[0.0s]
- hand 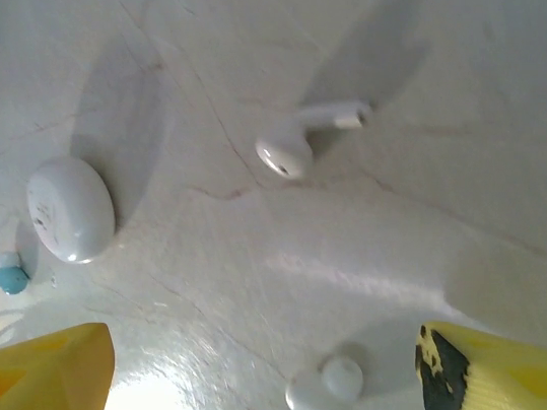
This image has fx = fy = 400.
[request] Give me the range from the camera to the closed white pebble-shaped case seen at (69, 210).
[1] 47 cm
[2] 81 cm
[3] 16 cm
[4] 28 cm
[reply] 3
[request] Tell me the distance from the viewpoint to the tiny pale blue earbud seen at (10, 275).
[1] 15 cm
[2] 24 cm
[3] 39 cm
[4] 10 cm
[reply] 2
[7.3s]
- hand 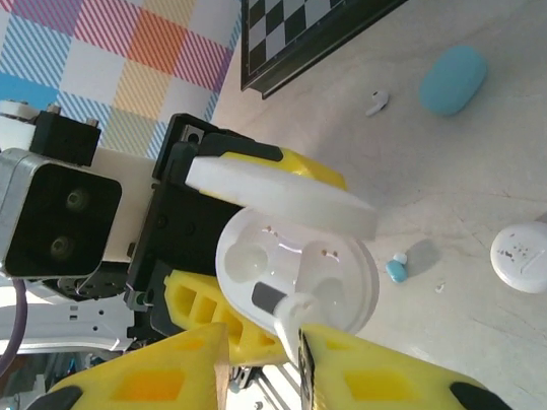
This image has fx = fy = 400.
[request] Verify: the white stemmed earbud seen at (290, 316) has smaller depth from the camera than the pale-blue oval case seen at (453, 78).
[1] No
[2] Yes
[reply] 2
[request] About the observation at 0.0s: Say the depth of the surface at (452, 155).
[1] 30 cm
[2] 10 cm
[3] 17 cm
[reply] 2
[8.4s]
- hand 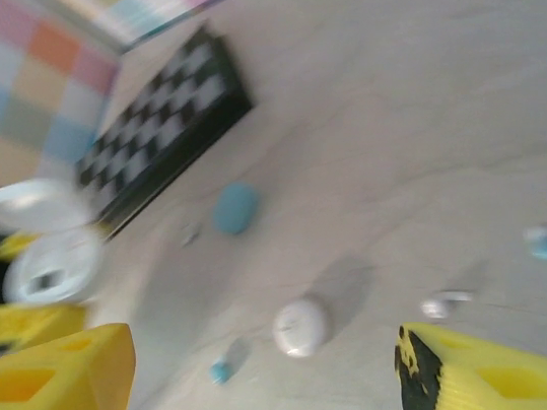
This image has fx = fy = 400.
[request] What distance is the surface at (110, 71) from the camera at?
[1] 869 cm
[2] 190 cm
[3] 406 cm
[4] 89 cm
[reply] 4
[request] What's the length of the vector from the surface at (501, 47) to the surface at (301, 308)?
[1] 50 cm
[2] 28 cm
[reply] 2
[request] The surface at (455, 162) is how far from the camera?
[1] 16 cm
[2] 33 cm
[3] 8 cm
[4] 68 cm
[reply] 2
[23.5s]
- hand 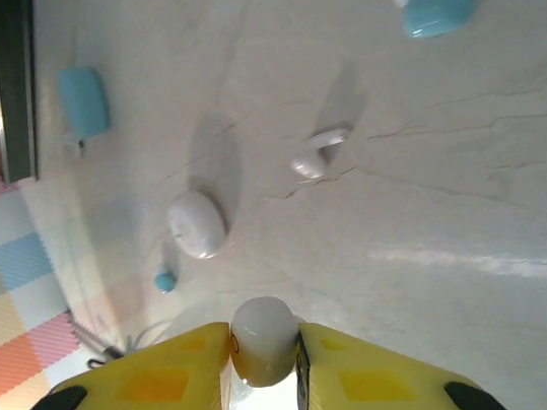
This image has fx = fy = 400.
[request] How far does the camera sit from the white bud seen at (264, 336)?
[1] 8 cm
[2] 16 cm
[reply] 1
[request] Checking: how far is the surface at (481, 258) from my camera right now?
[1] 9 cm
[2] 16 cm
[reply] 2
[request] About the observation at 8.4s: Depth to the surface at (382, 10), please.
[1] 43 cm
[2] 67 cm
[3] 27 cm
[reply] 1
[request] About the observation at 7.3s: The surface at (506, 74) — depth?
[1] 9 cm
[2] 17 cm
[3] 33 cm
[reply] 3
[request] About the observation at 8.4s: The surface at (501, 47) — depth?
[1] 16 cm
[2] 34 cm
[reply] 2
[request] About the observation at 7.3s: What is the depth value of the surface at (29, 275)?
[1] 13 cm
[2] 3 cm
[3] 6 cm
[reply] 1
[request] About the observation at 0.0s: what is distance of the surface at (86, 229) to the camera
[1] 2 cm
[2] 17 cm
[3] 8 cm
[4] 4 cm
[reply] 2
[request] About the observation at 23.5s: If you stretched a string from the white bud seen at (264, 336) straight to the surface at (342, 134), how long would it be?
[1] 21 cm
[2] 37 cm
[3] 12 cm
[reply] 3
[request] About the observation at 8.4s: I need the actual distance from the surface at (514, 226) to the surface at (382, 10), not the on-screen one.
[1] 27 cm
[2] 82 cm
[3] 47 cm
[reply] 1
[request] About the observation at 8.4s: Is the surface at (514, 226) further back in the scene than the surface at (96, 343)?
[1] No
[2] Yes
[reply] 2
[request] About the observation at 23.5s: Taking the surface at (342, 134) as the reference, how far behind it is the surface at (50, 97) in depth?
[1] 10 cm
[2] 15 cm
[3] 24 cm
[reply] 3
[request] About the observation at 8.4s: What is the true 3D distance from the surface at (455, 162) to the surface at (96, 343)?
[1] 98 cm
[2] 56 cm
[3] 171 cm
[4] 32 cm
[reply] 4
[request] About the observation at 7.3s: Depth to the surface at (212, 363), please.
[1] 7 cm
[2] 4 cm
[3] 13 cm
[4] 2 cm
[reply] 1
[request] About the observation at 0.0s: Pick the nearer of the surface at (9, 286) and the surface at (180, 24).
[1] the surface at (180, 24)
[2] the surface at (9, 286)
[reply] 1
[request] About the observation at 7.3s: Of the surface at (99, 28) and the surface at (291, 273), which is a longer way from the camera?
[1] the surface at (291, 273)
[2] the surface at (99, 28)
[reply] 2
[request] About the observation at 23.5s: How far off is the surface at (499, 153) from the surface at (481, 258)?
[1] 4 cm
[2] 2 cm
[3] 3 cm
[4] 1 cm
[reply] 1
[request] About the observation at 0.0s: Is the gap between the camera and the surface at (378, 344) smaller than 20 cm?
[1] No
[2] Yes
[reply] 2
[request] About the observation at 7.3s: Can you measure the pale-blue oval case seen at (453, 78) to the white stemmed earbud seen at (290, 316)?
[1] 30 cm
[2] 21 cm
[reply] 1
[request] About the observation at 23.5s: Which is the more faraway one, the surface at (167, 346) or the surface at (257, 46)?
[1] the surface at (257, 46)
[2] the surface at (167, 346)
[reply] 1
